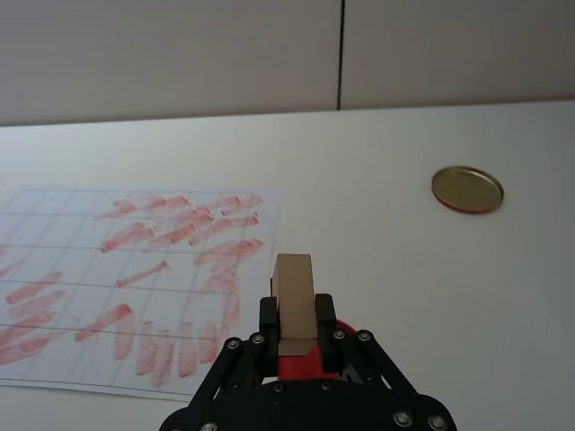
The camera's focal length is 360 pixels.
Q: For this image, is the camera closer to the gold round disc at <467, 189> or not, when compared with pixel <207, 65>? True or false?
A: True.
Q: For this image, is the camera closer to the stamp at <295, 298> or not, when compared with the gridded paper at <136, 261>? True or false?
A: True.
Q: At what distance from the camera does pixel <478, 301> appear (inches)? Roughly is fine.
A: About 11 in.
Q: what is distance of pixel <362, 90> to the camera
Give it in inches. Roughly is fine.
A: About 18 in.
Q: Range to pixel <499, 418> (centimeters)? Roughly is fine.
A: About 22 cm.
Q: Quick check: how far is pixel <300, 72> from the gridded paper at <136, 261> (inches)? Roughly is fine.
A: About 12 in.
